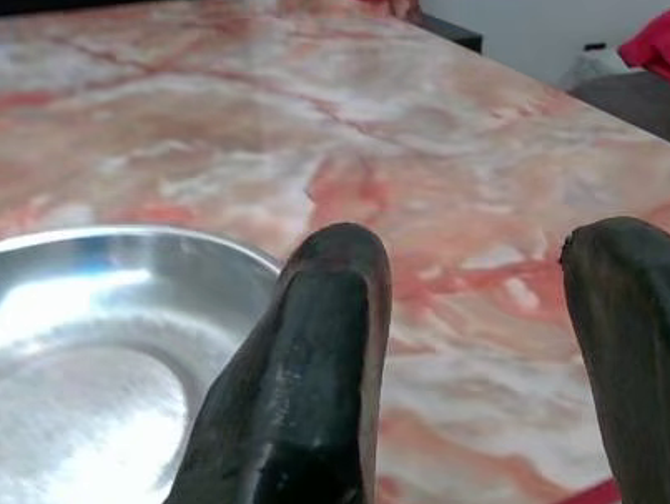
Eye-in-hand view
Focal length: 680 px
what's the real distance pixel [175, 157] to the dish seen at [35, 426]
=> Close to 24.7 cm.
distance camera the dish seen at [35, 426]
=> 24.8 cm or so.
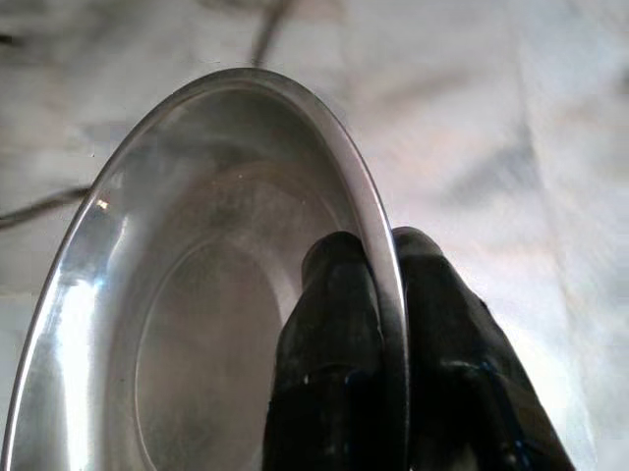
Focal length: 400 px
what's the real distance the round steel plate seen at [197, 324] to pixel [112, 411]
=> Close to 6.0 cm.
distance camera the round steel plate seen at [197, 324]
=> 15.4 cm or so.
